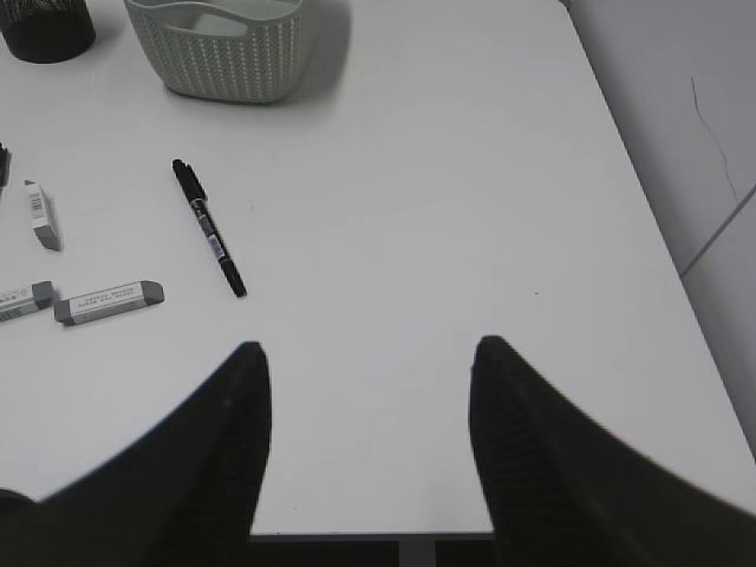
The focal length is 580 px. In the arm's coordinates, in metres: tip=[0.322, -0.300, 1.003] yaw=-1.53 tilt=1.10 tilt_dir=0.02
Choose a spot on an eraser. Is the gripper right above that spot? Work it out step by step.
Eraser: pixel (96, 306)
Going straight down, the gripper lands: below the picture
Offset right in the picture ≈ -0.165 m
Offset up in the picture ≈ 0.158 m
Picture right, in the arm's axes = (cos(yaw), sin(yaw)) = (cos(-1.53), sin(-1.53)) = (0.041, -0.999)
Picture up, in the arm's axes = (-sin(yaw), cos(yaw)) = (0.999, 0.041)
Move = offset right * picture right + offset up * picture up = -0.165 * (0.041, -0.999) + 0.158 * (0.999, 0.041) = (0.151, 0.171) m
Target = tip + move = (0.322, -0.300) + (0.151, 0.171) = (0.473, -0.129) m
Distance to move = sqrt(0.151^2 + 0.171^2) = 0.228 m
Lined up (within 0.02 m)? 0.228 >= 0.02, so no
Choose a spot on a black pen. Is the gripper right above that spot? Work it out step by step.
Black pen: pixel (184, 174)
Going straight down, the gripper lands: below the picture
Offset right in the picture ≈ -0.133 m
Offset up in the picture ≈ 0.281 m
Picture right, in the arm's axes = (cos(yaw), sin(yaw)) = (cos(-1.53), sin(-1.53)) = (0.041, -0.999)
Picture up, in the arm's axes = (-sin(yaw), cos(yaw)) = (0.999, 0.041)
Move = offset right * picture right + offset up * picture up = -0.133 * (0.041, -0.999) + 0.281 * (0.999, 0.041) = (0.275, 0.144) m
Target = tip + move = (0.322, -0.300) + (0.275, 0.144) = (0.597, -0.156) m
Distance to move = sqrt(0.275^2 + 0.144^2) = 0.310 m
Lined up (within 0.02 m)? 0.310 >= 0.02, so no
